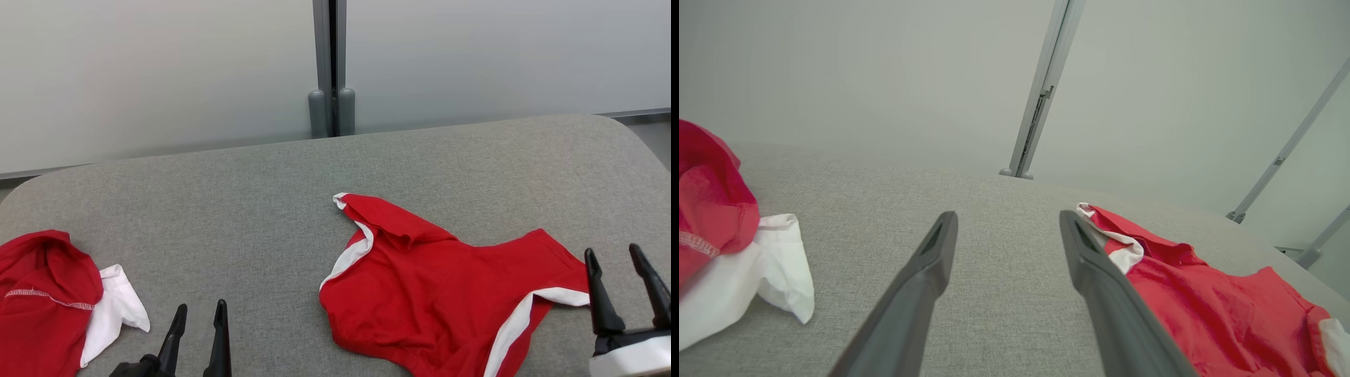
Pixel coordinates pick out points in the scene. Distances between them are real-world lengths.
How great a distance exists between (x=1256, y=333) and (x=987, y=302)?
24.6 cm

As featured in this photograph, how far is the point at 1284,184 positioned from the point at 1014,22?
4.176 feet

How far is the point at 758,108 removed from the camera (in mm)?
607

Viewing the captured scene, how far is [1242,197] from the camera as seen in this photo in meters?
1.061

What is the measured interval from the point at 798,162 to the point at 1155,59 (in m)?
0.858

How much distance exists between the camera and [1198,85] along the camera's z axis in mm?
781

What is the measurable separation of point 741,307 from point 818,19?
2.192ft

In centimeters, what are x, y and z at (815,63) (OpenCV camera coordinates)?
(-47.7, -31.5, 58.2)

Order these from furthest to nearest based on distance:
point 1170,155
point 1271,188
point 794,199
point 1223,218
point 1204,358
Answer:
point 1271,188 → point 1170,155 → point 1223,218 → point 794,199 → point 1204,358

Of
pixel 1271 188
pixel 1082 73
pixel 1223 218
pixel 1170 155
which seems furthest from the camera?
pixel 1271 188

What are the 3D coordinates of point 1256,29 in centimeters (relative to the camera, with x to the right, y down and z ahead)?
(70.5, -49.4, 71.6)

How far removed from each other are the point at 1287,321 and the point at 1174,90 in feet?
2.338

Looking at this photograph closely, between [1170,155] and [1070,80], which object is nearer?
[1070,80]

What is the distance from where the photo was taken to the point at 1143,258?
0.289 m

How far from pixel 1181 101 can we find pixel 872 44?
2.897 ft

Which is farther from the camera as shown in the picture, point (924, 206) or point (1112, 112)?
point (1112, 112)

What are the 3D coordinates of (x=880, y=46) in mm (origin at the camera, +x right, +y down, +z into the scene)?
(-321, -355, 592)

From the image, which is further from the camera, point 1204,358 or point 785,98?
point 785,98

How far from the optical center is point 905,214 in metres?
0.282

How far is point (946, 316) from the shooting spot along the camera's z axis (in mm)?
194

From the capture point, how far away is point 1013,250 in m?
0.275

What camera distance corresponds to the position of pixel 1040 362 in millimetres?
185

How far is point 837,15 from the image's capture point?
0.545 meters
